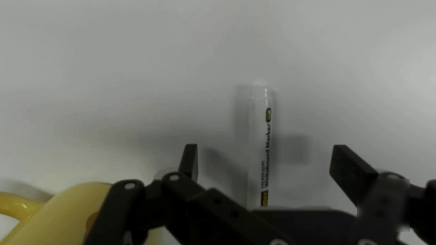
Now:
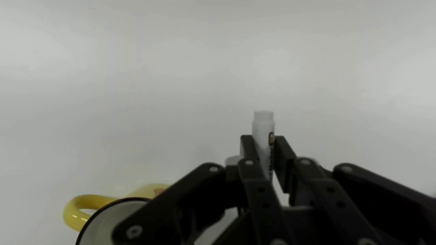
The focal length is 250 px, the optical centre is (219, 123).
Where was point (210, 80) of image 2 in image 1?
[232, 35]
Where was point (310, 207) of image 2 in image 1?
on the gripper
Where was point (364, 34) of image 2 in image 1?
out of view
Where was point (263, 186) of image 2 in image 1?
on the gripper
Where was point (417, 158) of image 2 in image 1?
out of view
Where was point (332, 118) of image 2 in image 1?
[408, 147]
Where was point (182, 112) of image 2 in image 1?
[171, 80]
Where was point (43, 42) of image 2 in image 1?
out of view
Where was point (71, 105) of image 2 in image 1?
out of view
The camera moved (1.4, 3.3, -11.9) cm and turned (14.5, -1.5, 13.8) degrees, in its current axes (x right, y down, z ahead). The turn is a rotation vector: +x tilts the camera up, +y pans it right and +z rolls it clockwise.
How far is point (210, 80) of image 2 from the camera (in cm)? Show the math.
Match in image 1: (232, 35)
Lens distortion: small
Corrected for the turn = (232, 35) rotated by (-14.5, 1.5, -13.8) degrees = (225, 100)
Disparity in y = 100 − 80 = 20 px
Pixels from centre = 100 − 123 = -23 px
Depth = (focal length × move down − pixels from centre × move ahead) / disparity = (250 × 3.3 − (-23) × (-11.9)) / 20 = (825 − 273.7) / 20 = 551.3 / 20 = 27.6 cm
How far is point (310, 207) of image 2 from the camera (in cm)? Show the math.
Match in image 1: it moves with the camera, so can't triangulate
Depth by eye ≈ 10.0 cm
